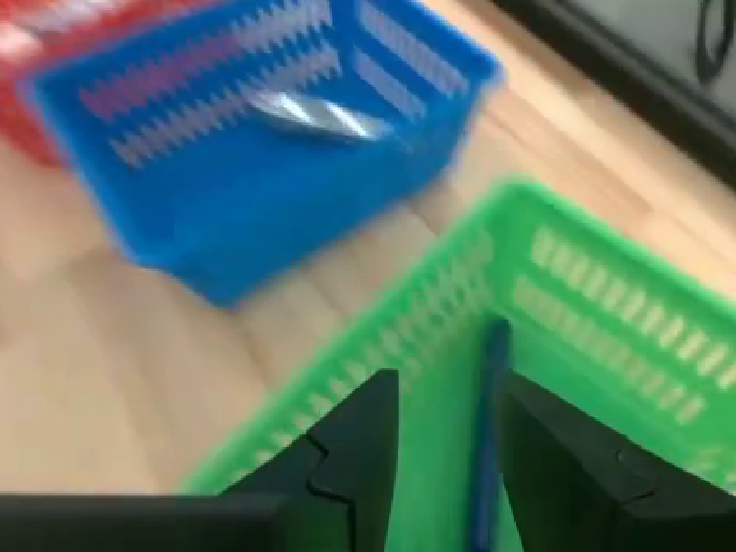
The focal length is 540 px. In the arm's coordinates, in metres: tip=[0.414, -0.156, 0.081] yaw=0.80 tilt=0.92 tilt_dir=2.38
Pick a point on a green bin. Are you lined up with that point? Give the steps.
Green bin: pixel (631, 342)
Spot straight below the gripper: (439, 488)
Gap right in the image: about 0.066 m
Gap up in the image: about 0.044 m
Image right, in the arm's axes = (cos(yaw), sin(yaw)) = (cos(0.80), sin(0.80)) = (0.697, 0.717)
Image up, in the arm's axes = (-sin(yaw), cos(yaw)) = (-0.717, 0.697)
Move = gap right * image right + gap up * image up = 0.066 * (0.697, 0.717) + 0.044 * (-0.717, 0.697) = (0.014, 0.078) m
New position = tip + move = (0.414, -0.156) + (0.014, 0.078) = (0.428, -0.078) m
Distance to move = sqrt(0.014^2 + 0.078^2) = 0.079 m
Lined up (within 0.02 m)? 0.079 >= 0.02, so no
